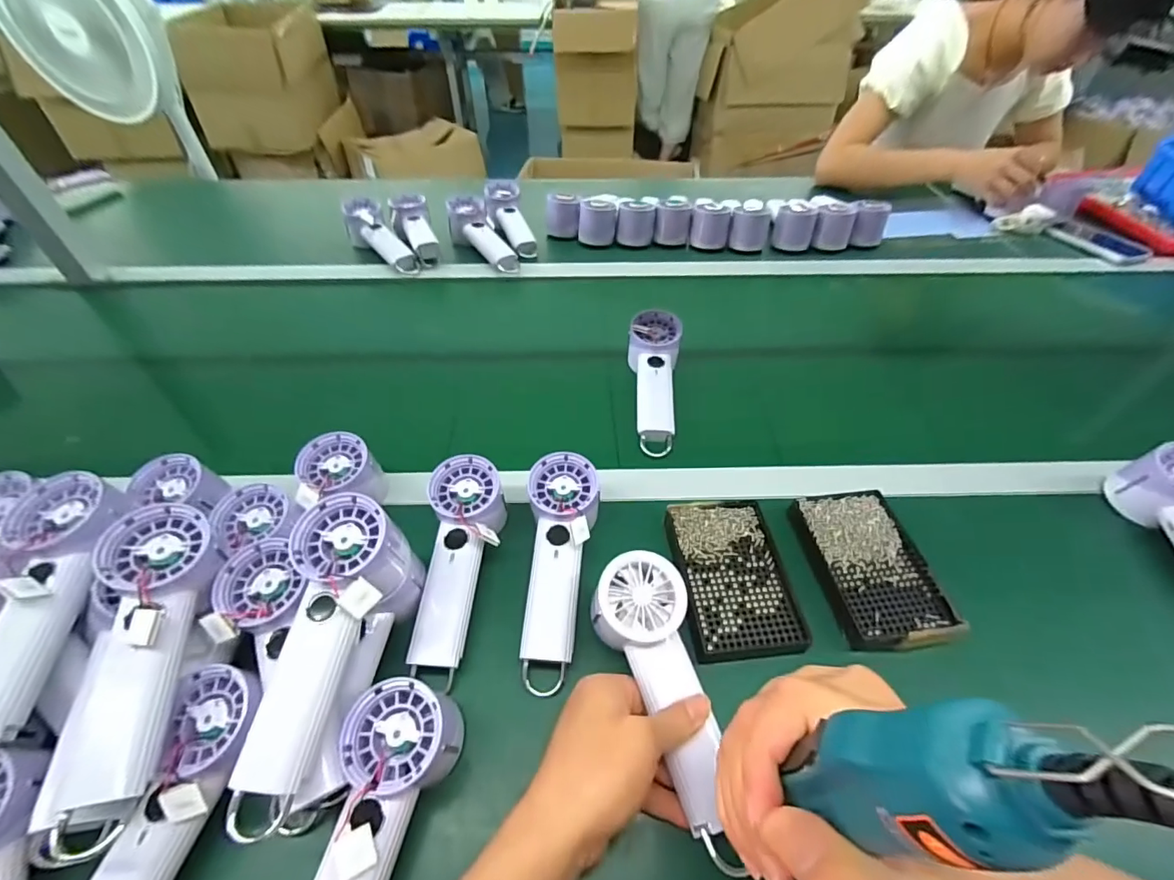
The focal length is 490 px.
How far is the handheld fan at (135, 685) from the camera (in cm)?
31.7
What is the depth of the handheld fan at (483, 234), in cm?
83.9
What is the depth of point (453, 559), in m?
0.388
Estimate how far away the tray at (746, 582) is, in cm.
43.4
